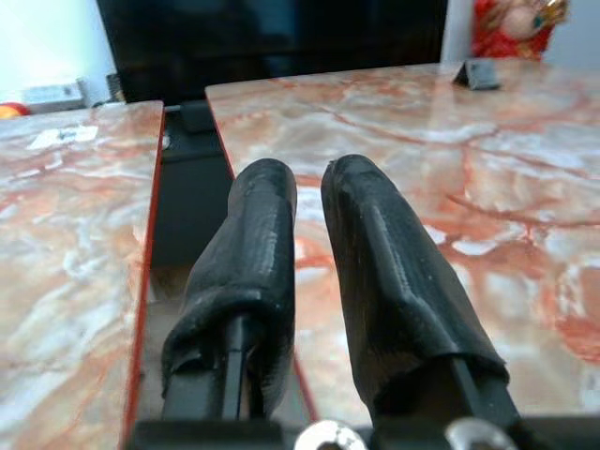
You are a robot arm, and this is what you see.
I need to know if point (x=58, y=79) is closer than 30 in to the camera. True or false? False
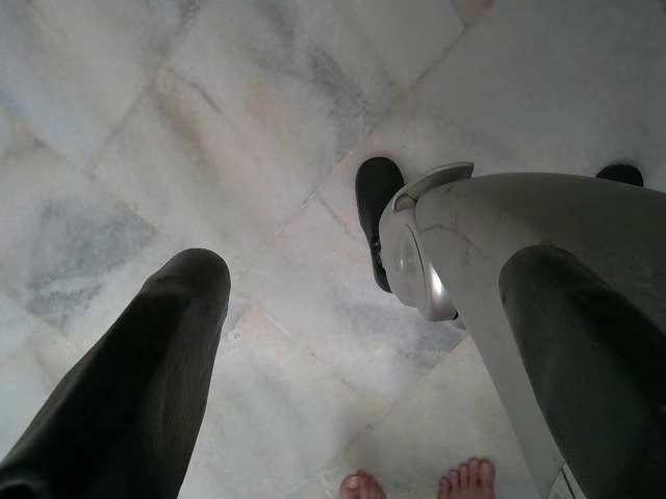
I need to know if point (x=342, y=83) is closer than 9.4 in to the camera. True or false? False
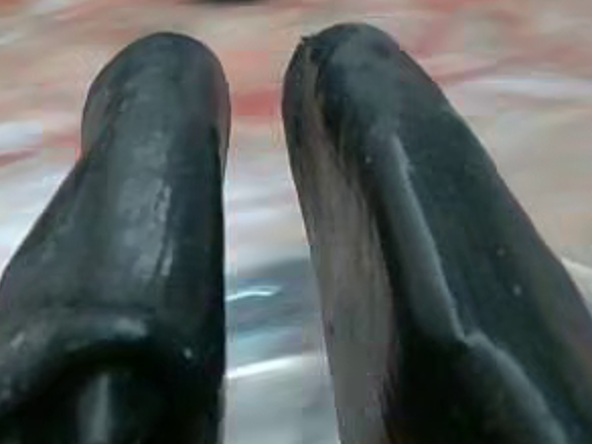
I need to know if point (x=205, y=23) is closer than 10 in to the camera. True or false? False
